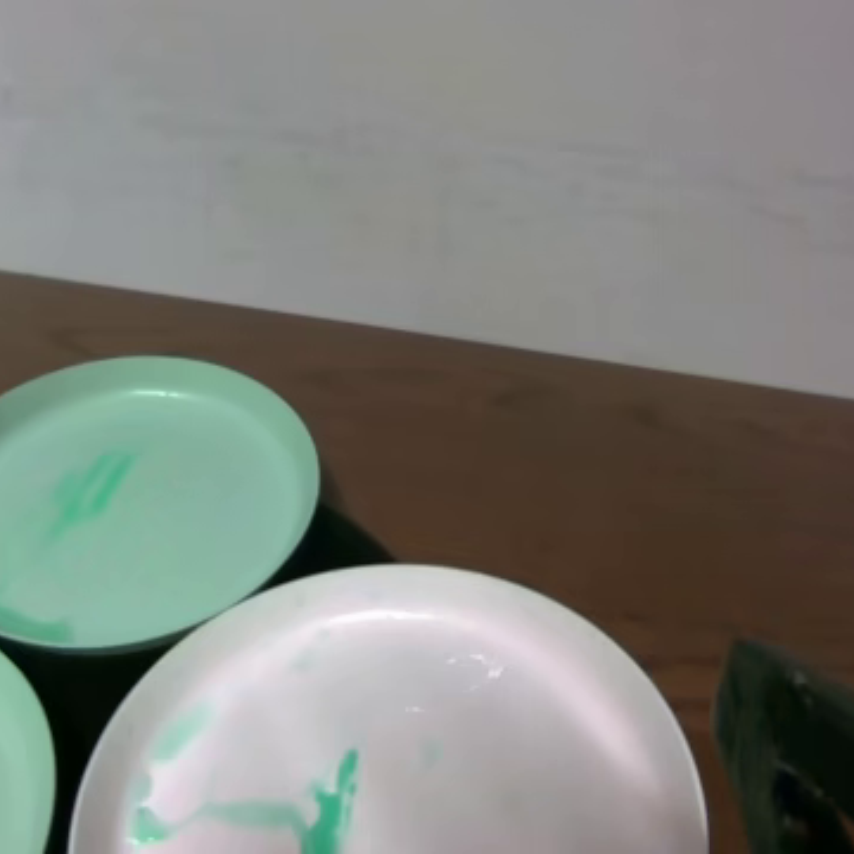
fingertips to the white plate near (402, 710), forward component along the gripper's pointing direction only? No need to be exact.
approx. 0.14 m

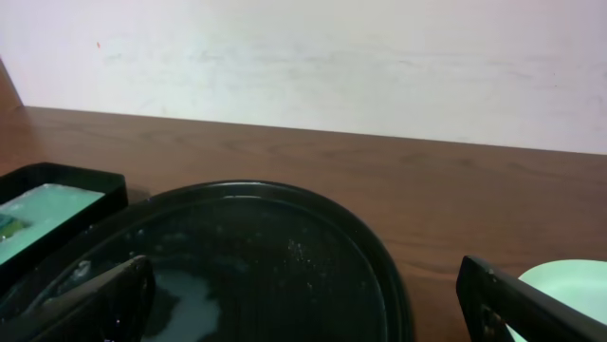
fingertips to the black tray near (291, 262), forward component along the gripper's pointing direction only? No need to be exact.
approx. 0.18 m

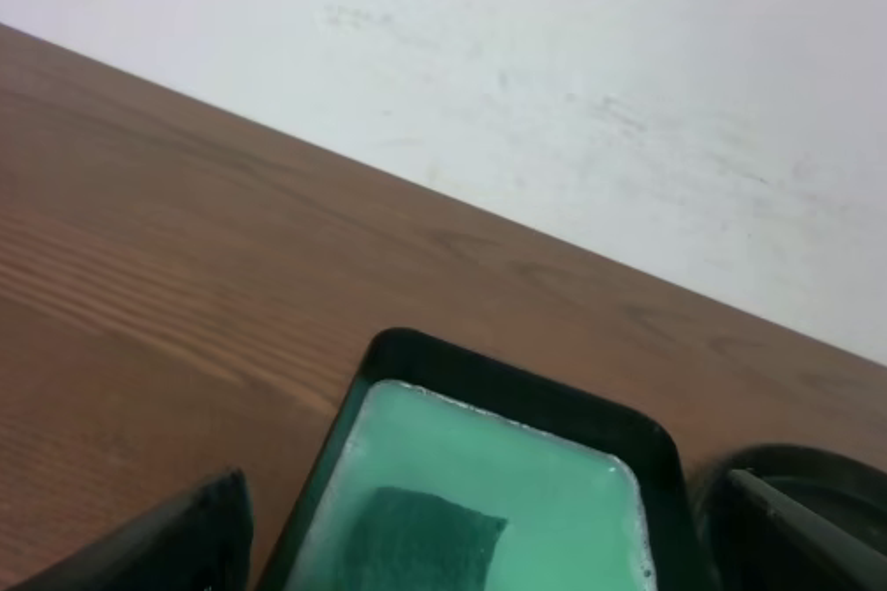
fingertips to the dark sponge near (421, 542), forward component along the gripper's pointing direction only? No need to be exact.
approx. 0.10 m

